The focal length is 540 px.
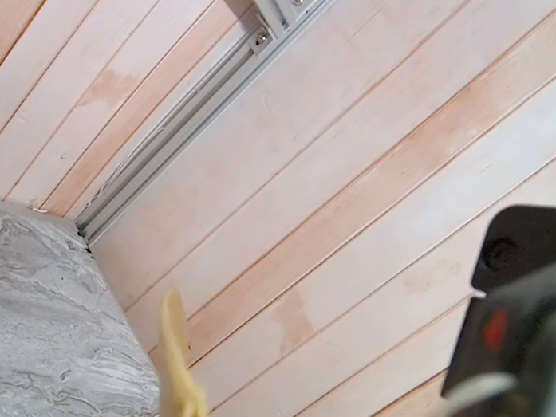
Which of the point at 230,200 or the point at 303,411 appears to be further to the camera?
the point at 230,200

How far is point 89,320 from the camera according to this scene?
604mm

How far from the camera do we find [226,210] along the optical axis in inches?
30.06

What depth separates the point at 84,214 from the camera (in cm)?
78.7

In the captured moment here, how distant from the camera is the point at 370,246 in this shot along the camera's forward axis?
2.339 feet

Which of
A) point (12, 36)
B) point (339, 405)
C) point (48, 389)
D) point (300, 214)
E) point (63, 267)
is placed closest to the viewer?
point (48, 389)

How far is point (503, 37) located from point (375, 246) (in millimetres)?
252

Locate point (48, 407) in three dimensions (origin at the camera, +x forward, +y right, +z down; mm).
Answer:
(445, -211, 170)

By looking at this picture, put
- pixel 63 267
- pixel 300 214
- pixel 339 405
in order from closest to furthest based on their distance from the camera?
pixel 63 267 → pixel 339 405 → pixel 300 214

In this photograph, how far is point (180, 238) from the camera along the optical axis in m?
0.77

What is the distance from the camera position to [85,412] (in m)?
0.48

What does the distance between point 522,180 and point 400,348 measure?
8.62 inches

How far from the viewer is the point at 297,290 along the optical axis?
725 mm

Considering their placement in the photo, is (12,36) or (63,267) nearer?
(12,36)

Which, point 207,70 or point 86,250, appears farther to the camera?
point 207,70

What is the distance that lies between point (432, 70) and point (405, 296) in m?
0.25

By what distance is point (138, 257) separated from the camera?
78.2 centimetres

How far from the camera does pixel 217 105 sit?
77.0 centimetres

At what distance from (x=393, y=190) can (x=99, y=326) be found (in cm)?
39.4

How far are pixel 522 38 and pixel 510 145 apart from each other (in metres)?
0.11

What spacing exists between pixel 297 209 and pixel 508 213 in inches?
23.67

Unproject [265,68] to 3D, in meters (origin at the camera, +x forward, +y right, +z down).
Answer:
(0.776, -0.026, -0.167)

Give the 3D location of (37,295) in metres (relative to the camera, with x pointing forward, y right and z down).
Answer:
(0.547, -0.265, 0.087)
